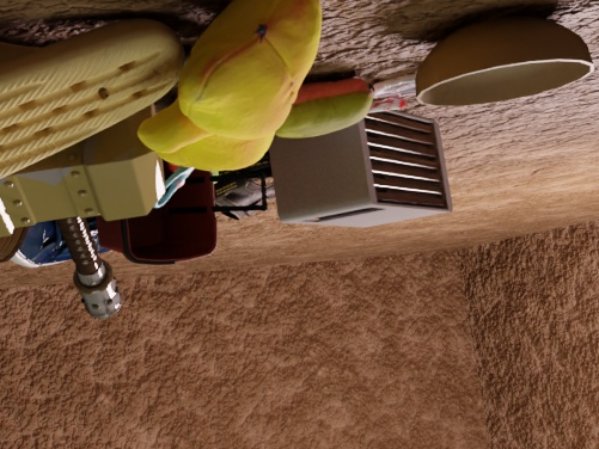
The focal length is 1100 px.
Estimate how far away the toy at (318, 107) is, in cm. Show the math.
Opposite edges: (275, 134), (369, 85)
True size ≈ 10.4 cm
Apparent size = sqrt((369 - 275)^2 + (134 - 85)^2) = 106 px
Distance = focal length * true size / apparent size = 1100 * 10.4 / 106 = 107.9 cm
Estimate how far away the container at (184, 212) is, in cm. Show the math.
Opposite edges: (101, 247), (269, 160)
True size ≈ 20.9 cm
Apparent size = sqrt((269 - 101)^2 + (247 - 160)^2) = 189 px
Distance = focal length * true size / apparent size = 1100 * 20.9 / 189 = 121.6 cm
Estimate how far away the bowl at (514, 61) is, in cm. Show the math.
Opposite edges: (414, 79), (588, 49)
True size ≈ 15.5 cm
Apparent size = sqrt((588 - 414)^2 + (79 - 49)^2) = 177 px
Distance = focal length * true size / apparent size = 1100 * 15.5 / 177 = 96.3 cm
